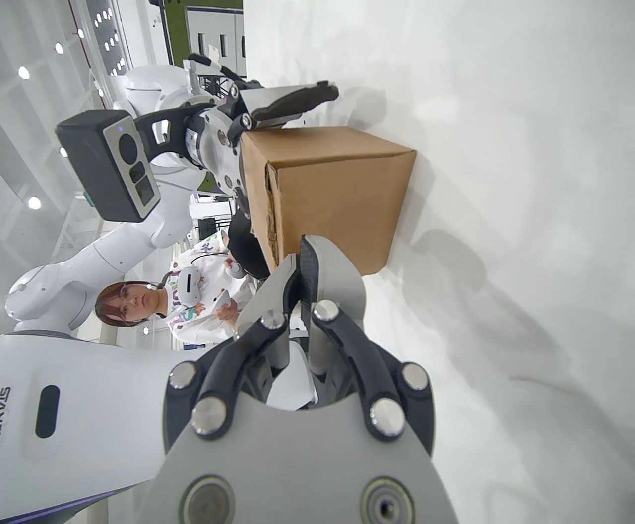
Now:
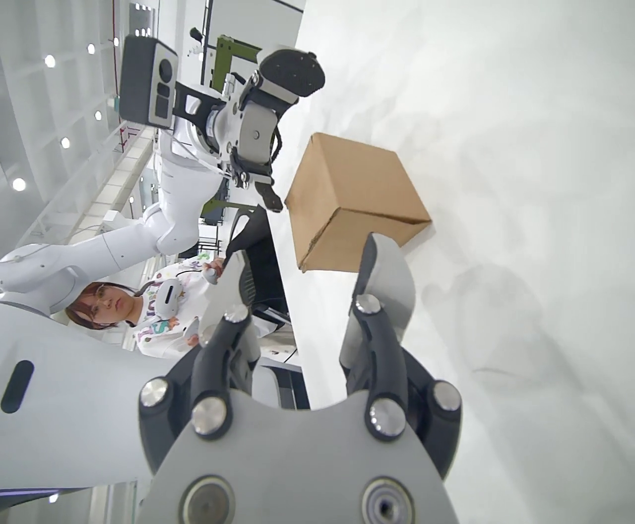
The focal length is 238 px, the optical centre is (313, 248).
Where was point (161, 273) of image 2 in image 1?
[177, 262]
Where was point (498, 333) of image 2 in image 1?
[551, 337]
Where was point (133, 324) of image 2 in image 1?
[163, 315]
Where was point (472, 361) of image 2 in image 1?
[509, 370]
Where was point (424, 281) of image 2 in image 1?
[432, 255]
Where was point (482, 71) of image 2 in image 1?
out of view
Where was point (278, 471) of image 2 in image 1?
on the gripper
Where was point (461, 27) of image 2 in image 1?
out of view
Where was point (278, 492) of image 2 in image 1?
on the gripper
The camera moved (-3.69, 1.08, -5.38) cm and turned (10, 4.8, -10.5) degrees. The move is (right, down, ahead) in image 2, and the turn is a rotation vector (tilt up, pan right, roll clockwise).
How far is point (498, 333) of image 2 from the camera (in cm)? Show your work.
Same point in image 1: (551, 337)
Lens distortion: too large to triangulate
Depth ≈ 13.0 cm
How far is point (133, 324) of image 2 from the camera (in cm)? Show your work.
Same point in image 1: (163, 315)
Lens distortion: too large to triangulate
Depth ≈ 88.1 cm
